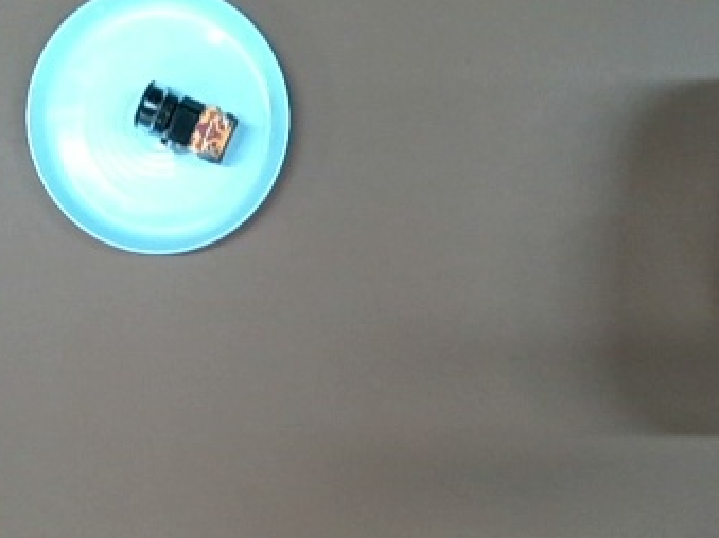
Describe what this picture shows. A small black and orange object sits on a light blue plate at the top left of a plain grey-brown surface, with a dark shadow at the right.
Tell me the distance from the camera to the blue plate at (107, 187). 58.8 cm.
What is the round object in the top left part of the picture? It is a light blue plate.
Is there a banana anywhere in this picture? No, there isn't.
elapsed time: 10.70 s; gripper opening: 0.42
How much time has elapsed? 10.70 s
